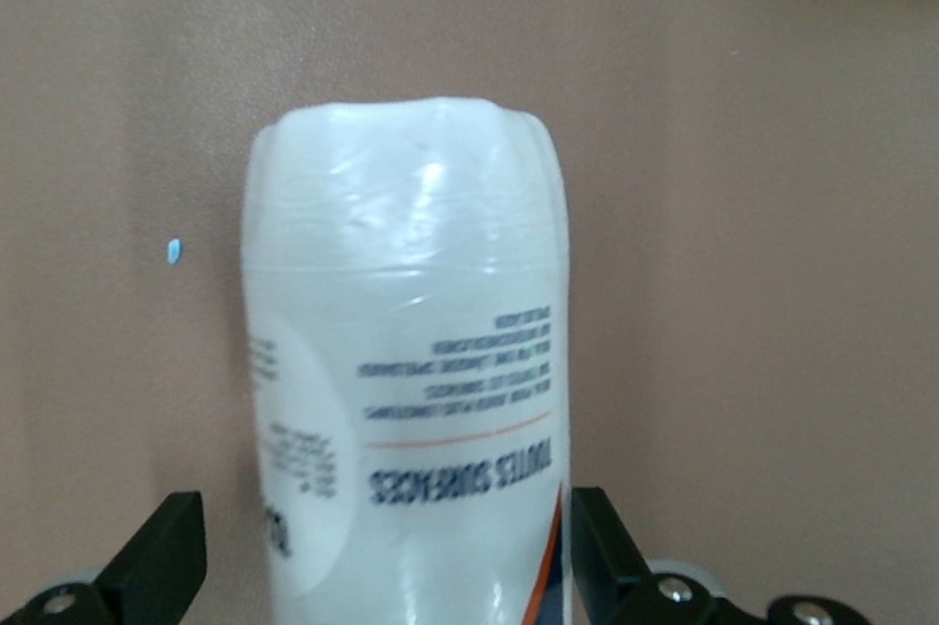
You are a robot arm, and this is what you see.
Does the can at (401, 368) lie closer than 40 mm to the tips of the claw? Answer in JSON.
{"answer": false}

